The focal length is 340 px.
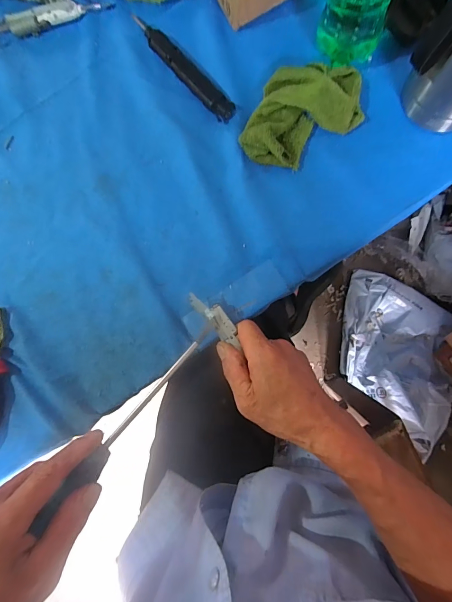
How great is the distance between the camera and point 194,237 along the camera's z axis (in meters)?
0.37

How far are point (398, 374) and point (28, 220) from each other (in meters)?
0.87

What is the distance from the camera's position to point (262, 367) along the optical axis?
31.3 cm

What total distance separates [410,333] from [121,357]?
0.81 meters

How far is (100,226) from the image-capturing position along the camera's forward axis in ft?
1.25

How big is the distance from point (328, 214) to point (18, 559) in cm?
38.3

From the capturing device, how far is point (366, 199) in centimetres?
35.1

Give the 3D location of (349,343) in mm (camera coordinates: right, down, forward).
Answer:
(336, 116, 915)

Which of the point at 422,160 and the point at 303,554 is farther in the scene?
the point at 422,160

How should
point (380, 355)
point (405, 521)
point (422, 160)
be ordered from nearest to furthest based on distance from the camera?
1. point (405, 521)
2. point (422, 160)
3. point (380, 355)

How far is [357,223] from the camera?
35.0cm

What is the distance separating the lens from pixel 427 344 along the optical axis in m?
0.89

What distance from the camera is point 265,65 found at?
0.37 metres

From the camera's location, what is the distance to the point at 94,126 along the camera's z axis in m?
0.39

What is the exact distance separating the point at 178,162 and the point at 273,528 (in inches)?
15.22

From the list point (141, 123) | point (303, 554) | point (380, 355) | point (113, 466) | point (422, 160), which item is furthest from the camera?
point (113, 466)

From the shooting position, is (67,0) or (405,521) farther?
(67,0)

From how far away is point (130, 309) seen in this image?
1.216 feet

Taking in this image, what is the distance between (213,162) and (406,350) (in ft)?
2.55

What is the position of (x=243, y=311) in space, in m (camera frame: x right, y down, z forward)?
(0.018, 0.011, 0.355)

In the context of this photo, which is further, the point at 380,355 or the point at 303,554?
the point at 380,355

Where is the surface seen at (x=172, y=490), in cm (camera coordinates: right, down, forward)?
(-6.3, 22.4, 39.8)

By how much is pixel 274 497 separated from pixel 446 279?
2.424ft
